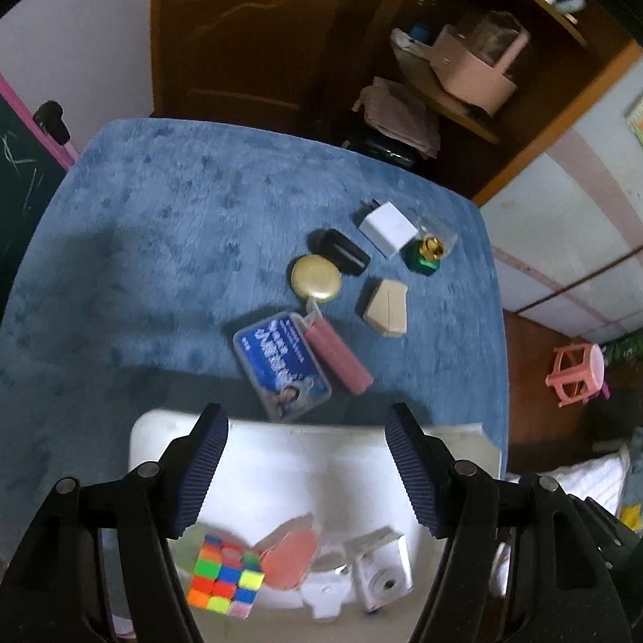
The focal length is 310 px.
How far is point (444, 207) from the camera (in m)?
0.404
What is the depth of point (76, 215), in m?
0.267
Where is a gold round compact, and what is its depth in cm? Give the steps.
Pixel: (315, 280)
Edge pixels: (290, 278), (341, 278)
Size in the image = 341 - 290 = 51 px
Real size: about 5.2 cm
Distance from the camera = focal length * real size / size in the image = 310 * 5.2 / 51 = 31.6 cm
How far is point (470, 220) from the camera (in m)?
0.413
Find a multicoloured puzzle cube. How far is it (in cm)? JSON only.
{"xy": [227, 574], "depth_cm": 17.1}
